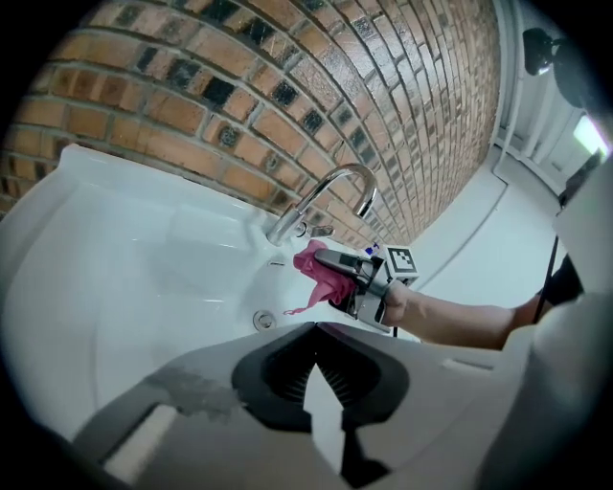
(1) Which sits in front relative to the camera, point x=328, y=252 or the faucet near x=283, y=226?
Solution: point x=328, y=252
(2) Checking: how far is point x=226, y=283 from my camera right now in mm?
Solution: 263
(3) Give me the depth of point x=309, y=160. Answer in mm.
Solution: 315
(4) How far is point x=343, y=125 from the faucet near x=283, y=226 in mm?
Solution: 282
